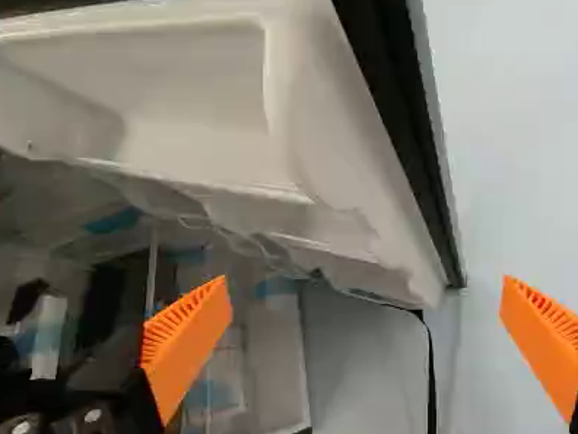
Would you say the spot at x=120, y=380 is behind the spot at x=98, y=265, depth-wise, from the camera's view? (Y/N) N
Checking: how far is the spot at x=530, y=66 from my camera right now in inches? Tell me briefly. Maybe 35 in.
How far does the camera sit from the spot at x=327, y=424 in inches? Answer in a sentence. The spot at x=327, y=424 sits about 31 in away.
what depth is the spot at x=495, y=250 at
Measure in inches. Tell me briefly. Somewhere near 30 in.
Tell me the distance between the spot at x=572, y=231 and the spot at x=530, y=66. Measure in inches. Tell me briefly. Approximately 21 in.
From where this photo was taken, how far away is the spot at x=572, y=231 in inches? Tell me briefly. Close to 27 in.
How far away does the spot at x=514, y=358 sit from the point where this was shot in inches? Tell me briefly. About 26 in from the camera.
